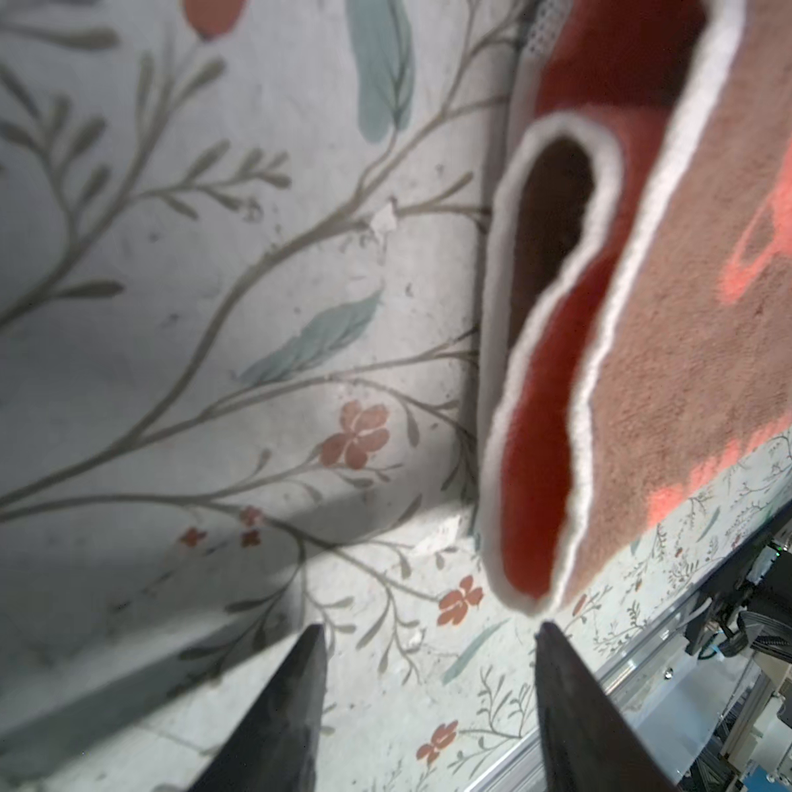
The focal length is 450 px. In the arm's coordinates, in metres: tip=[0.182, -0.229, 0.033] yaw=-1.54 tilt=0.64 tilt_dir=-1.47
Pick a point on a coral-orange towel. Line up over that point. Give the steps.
Coral-orange towel: pixel (734, 179)
Where the gripper would land: (371, 583)
Error right in the picture ≈ 0.078 m
Error up in the picture ≈ 0.086 m
Picture right, in the arm's axes = (cos(yaw), sin(yaw)) = (cos(-1.54), sin(-1.54)) = (0.031, -1.000)
Picture up, in the arm's axes = (-sin(yaw), cos(yaw)) = (1.000, 0.031)
Move = error right × picture right + error up × picture up = 0.078 × (0.031, -1.000) + 0.086 × (1.000, 0.031) = (0.088, -0.075) m
Goal = tip + move = (0.182, -0.229) + (0.088, -0.075) = (0.270, -0.304) m
Length of the move = √(0.088² + (-0.075)²) = 0.116 m
Lined up before moving (within 0.02 m)? 0.116 ≥ 0.02, so no
